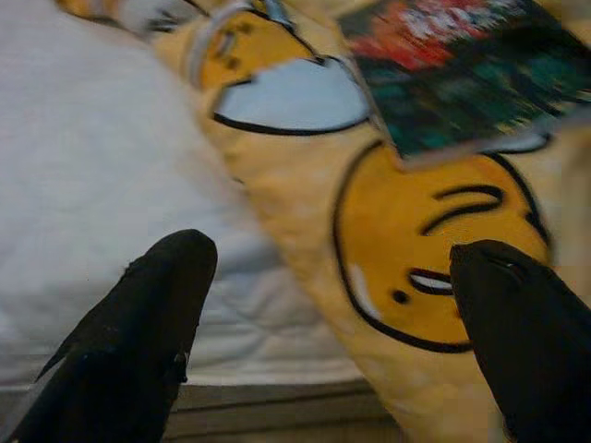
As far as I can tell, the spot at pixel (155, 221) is 30.0 cm from the camera.
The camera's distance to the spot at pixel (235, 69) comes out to 31.3 cm.
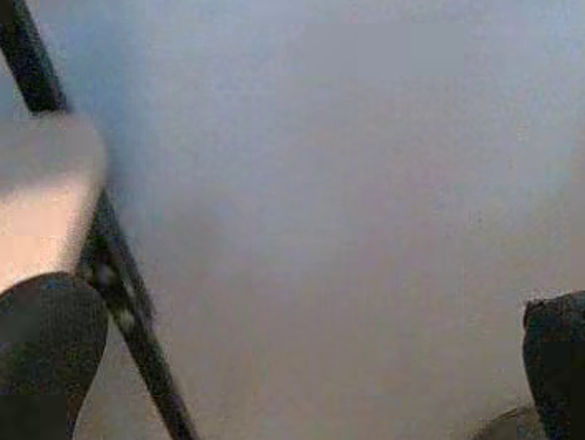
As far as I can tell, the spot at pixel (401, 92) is 48.0 cm from the camera.
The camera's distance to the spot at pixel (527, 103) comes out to 49.0 cm.
